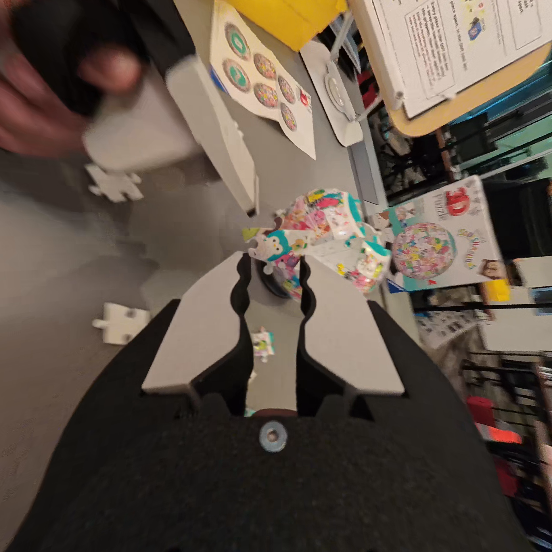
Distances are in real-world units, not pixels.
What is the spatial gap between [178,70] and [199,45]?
0.29 meters

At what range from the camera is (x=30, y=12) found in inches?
2.98

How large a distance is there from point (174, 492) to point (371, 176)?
68.4 centimetres

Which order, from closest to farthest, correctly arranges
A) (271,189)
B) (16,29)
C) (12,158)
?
(16,29), (12,158), (271,189)

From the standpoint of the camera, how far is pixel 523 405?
3763 millimetres

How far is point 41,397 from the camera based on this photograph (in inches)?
5.44

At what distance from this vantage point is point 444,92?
1.281 feet

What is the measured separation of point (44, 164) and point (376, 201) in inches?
23.97

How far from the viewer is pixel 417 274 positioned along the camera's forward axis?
0.50 m

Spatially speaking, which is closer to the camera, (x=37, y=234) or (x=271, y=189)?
(x=37, y=234)

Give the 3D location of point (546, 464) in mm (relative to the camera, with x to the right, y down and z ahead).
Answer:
(1947, 1357, 1670)

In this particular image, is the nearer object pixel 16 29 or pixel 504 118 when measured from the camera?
pixel 16 29

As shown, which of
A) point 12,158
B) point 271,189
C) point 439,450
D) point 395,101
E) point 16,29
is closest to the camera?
point 439,450

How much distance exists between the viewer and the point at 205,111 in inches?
3.46

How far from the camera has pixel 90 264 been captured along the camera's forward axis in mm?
167

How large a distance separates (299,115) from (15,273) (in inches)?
17.23

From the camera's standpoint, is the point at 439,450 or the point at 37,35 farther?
the point at 37,35

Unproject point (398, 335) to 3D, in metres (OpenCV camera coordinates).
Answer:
(0.041, 0.020, 0.078)

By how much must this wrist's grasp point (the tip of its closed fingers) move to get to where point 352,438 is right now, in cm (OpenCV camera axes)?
(1.6, 4.5, -9.4)

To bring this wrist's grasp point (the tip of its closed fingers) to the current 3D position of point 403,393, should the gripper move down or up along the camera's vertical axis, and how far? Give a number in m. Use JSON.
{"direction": "down", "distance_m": 0.041}

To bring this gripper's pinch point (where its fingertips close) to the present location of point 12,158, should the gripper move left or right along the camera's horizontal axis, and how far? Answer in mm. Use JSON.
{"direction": "left", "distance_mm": 171}

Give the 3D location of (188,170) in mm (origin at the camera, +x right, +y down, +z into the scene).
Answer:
(-53, -65, 142)

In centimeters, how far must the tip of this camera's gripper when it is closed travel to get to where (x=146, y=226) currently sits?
12.7

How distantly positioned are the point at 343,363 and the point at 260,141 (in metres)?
0.34

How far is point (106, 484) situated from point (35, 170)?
0.677ft

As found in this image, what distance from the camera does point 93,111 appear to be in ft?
0.31

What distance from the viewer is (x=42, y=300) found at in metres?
0.15
